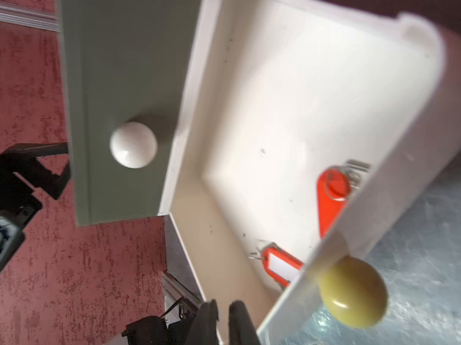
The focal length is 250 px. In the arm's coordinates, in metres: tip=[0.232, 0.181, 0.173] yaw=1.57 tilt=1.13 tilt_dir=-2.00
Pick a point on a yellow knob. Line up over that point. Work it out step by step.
Yellow knob: pixel (352, 288)
Going straight down, the gripper lands at: (316, 285)
Offset right in the picture: about 0.012 m
Offset up in the picture: about 0.002 m
Picture right, in the arm's axes = (cos(yaw), sin(yaw)) = (cos(1.57), sin(1.57)) = (0.001, 1.000)
Picture up, in the arm's axes = (-sin(yaw), cos(yaw)) = (-1.000, 0.001)
Move = offset right * picture right + offset up * picture up = 0.012 * (0.001, 1.000) + 0.002 * (-1.000, 0.001) = (-0.002, 0.012) m
New position = tip + move = (0.232, 0.181) + (-0.002, 0.012) = (0.230, 0.193) m
Length of the move = sqrt((-0.002)^2 + 0.012^2) = 0.012 m
Lined up to begin with (within 0.02 m)? 0.012 < 0.02, so yes
